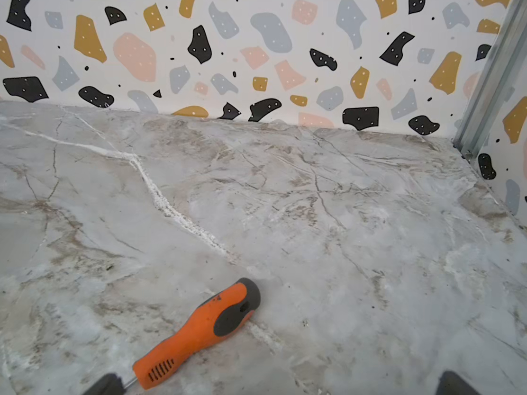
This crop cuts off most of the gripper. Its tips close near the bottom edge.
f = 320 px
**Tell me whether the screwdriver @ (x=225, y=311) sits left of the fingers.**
Yes.

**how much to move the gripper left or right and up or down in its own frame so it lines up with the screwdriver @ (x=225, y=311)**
Left: 3.6 centimetres; down: 5.3 centimetres.

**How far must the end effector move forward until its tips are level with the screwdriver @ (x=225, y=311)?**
About 8.7 centimetres.

